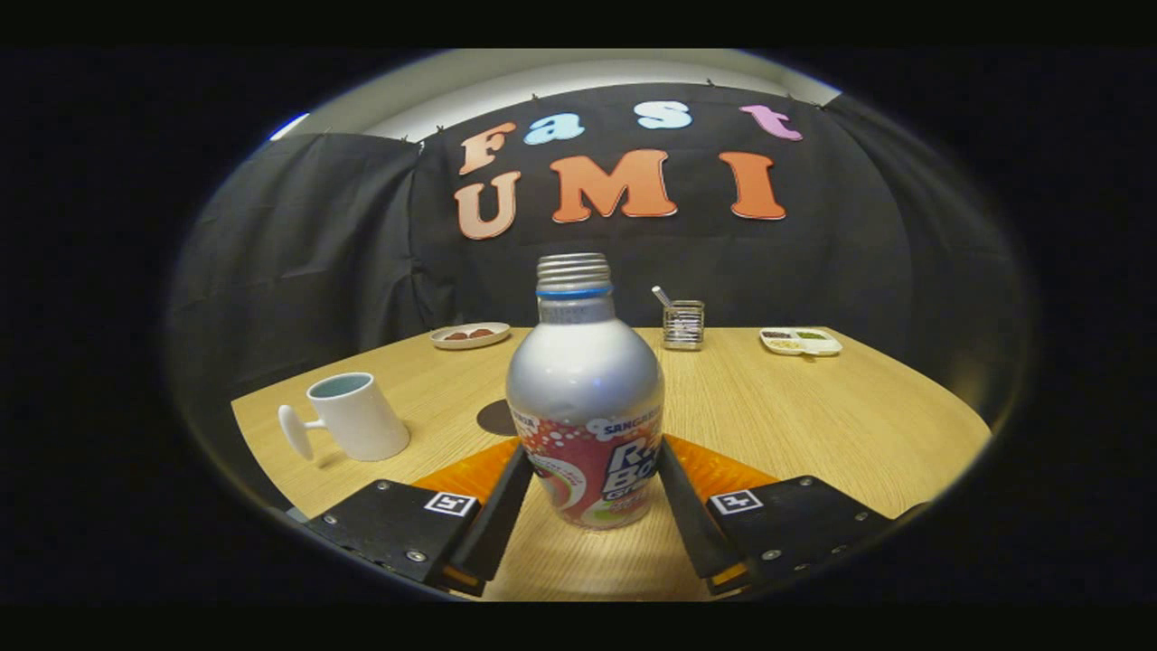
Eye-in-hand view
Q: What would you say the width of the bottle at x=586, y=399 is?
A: around 0.060 metres
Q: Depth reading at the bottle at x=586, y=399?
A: around 0.098 metres
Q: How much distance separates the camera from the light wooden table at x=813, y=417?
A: around 0.259 metres
